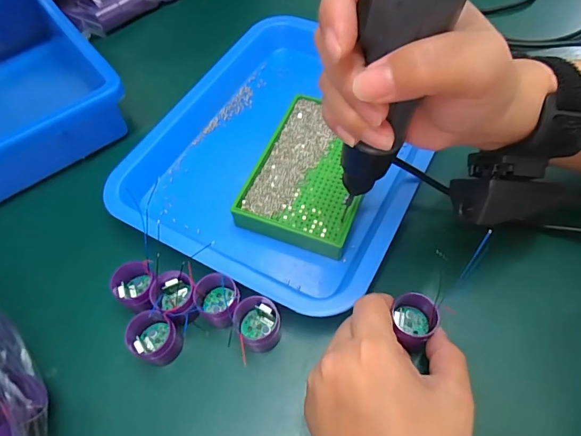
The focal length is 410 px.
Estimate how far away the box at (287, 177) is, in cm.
34.5
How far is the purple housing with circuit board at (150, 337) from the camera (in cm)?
27.9
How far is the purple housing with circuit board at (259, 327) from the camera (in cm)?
28.1
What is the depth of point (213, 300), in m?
0.274
